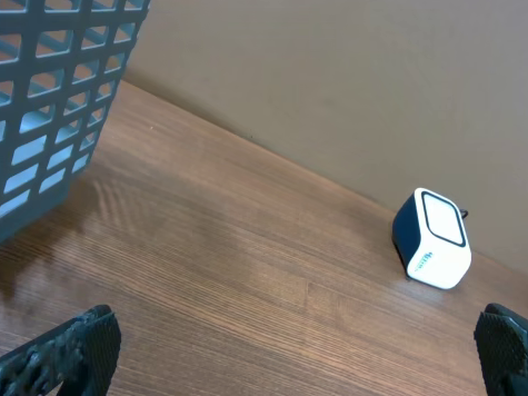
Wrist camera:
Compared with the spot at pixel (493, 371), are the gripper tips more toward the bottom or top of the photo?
top
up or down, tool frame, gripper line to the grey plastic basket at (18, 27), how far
up by 7 centimeters
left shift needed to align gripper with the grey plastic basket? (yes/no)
yes
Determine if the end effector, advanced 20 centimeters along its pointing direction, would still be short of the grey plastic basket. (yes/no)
no
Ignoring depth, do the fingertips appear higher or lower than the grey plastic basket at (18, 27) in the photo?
lower
